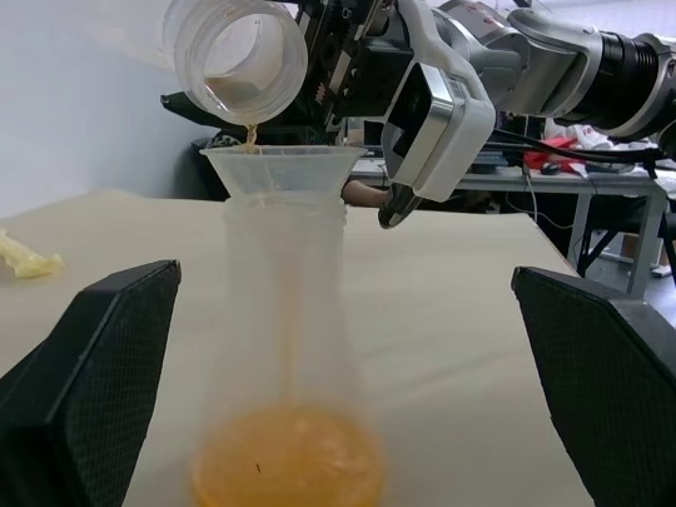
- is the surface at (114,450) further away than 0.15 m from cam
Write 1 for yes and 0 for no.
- 0
